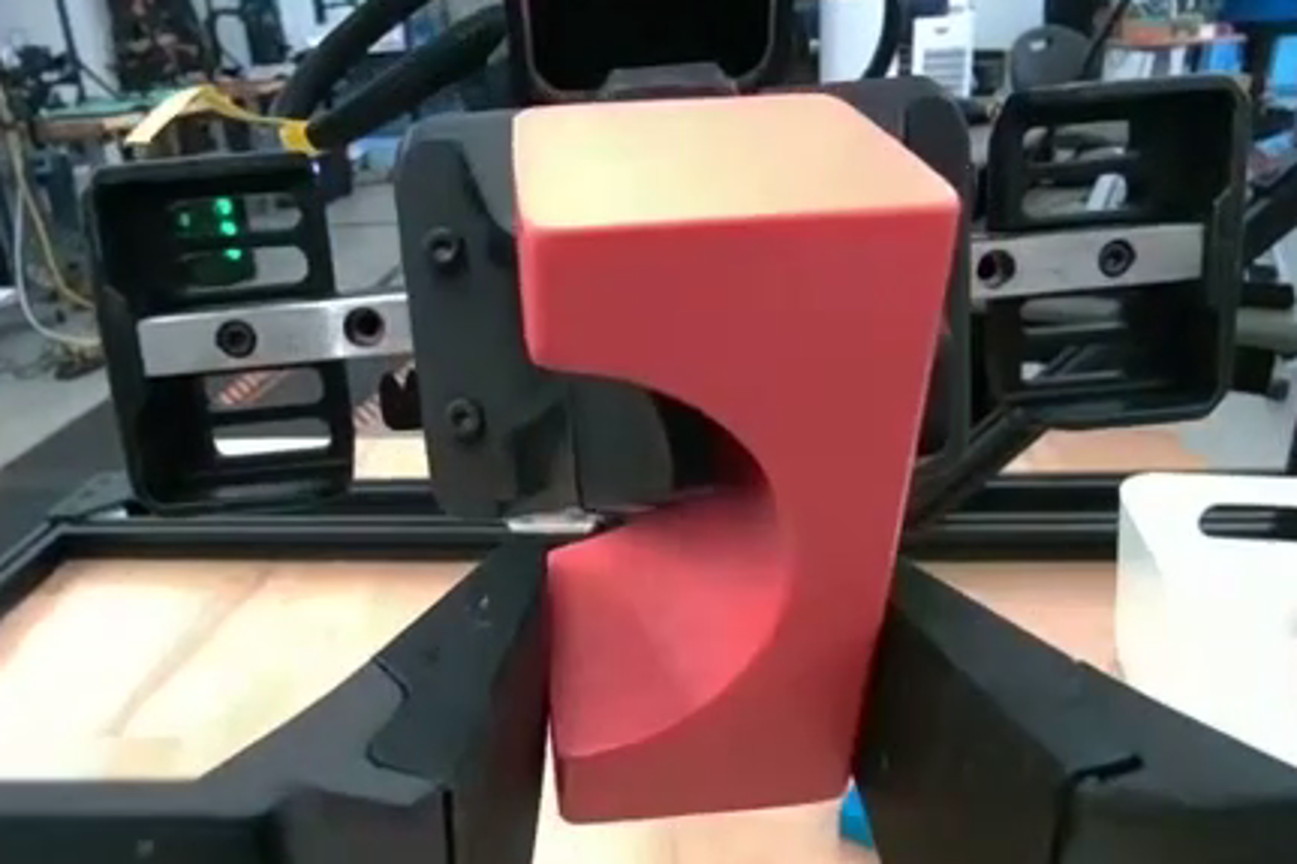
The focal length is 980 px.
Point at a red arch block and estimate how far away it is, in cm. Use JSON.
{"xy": [735, 224], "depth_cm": 6.6}
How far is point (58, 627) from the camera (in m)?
0.526
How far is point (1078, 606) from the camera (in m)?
0.486
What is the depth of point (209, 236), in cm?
16.1
